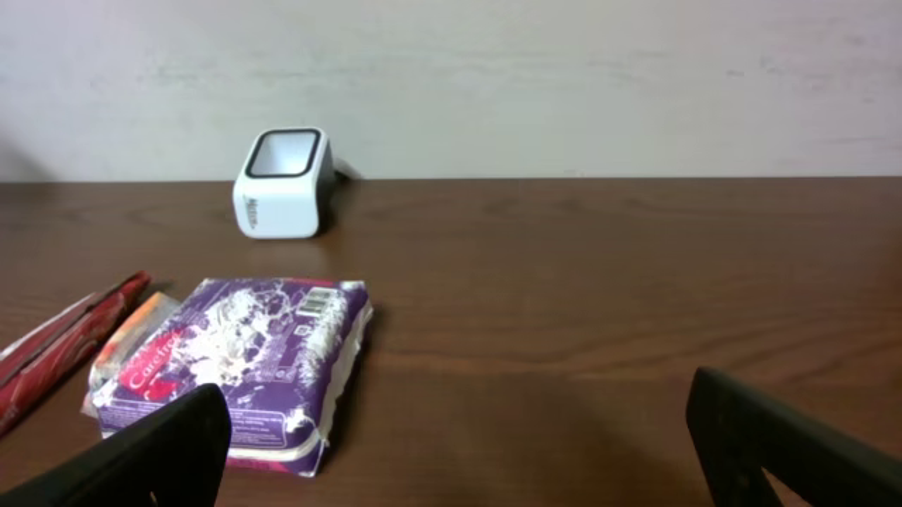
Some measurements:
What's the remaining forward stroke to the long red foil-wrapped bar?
0.192 m
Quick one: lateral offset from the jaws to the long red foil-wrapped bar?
Left 0.278 m
